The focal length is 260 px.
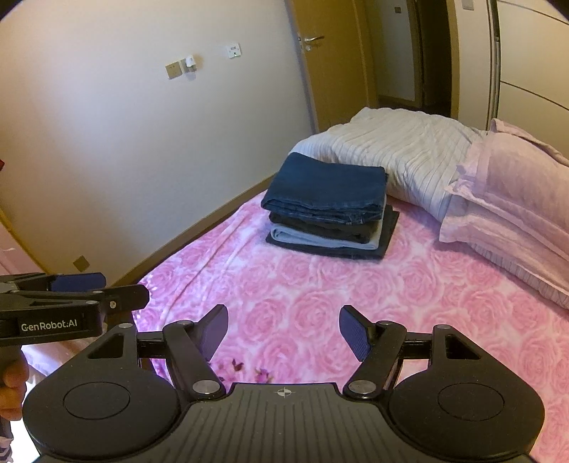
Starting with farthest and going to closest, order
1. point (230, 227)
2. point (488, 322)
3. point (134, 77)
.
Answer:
point (134, 77) → point (230, 227) → point (488, 322)

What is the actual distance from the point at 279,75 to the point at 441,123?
118.8cm

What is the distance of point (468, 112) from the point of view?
1.561 m

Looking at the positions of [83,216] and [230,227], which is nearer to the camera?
[230,227]

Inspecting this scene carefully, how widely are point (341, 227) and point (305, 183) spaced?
0.151 meters

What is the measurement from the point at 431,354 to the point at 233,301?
22.43 inches

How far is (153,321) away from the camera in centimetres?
60.2

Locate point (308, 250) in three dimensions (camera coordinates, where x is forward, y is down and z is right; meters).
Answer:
(0.688, 0.014, 0.076)

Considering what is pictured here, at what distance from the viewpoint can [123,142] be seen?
3.948 feet

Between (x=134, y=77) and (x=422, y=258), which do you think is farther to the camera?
(x=134, y=77)

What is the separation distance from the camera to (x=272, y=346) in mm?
509

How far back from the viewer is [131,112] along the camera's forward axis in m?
1.144

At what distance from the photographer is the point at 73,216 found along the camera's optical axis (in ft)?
3.859

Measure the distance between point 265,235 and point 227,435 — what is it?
28.08 inches

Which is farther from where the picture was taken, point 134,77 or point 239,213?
point 134,77

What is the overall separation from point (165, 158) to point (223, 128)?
0.417 m

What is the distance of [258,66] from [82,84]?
43.51 inches

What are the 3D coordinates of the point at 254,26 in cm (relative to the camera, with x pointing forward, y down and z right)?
(125.6, -139.5, -16.1)

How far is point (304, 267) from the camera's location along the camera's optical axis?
649mm

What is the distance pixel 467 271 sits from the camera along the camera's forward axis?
0.537m

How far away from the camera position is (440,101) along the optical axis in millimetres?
2745

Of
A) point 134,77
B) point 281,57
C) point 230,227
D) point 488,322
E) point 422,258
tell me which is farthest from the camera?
point 281,57

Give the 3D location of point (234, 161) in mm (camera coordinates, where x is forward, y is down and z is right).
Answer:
(1742, -572, -309)
